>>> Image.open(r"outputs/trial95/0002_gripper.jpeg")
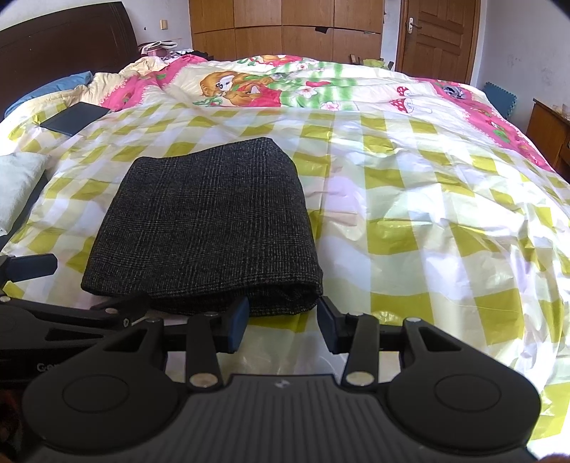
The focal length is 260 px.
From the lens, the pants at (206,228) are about 23.1 centimetres away.
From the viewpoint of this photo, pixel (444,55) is 189.5 centimetres away.
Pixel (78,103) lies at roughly 64.4 centimetres from the camera.
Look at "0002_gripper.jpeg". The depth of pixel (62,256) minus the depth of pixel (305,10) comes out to -130.9 centimetres.
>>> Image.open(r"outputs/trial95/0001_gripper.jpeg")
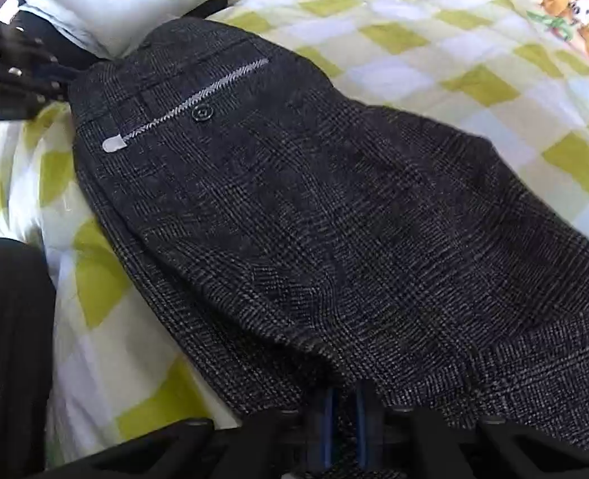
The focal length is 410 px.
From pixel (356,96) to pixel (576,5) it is 56.1 centimetres.
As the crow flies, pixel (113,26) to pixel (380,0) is 29.4 centimetres.
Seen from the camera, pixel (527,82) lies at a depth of 30.8 centimetres.
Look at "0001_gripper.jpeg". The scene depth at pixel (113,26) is 35.0 centimetres.
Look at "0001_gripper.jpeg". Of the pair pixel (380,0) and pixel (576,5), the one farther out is pixel (576,5).
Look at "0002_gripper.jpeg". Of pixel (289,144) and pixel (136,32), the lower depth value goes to pixel (289,144).
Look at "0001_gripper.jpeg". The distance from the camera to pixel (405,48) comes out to 35.0 centimetres.
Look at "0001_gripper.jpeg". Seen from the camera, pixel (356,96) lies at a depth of 30.4 centimetres.
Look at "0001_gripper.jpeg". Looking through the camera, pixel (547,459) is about 6.0 centimetres away.
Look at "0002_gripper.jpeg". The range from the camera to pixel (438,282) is 21.5 centimetres.
